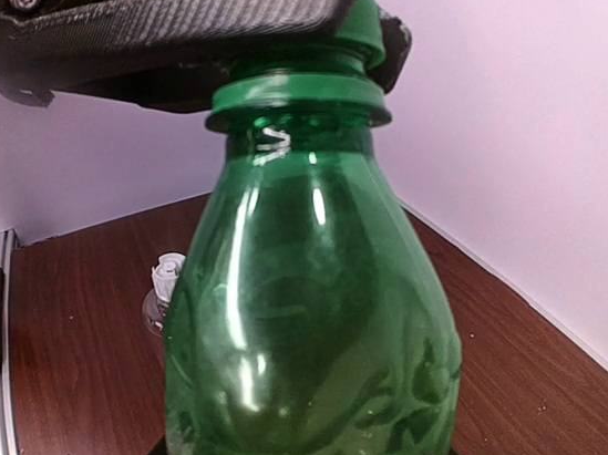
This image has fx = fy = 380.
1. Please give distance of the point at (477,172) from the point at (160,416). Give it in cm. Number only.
57.5
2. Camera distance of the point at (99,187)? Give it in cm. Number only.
62.2
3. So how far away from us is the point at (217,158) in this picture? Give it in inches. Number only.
28.5
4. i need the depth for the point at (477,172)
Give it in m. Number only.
0.572
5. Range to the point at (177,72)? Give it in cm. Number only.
9.9
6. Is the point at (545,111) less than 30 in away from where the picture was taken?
Yes
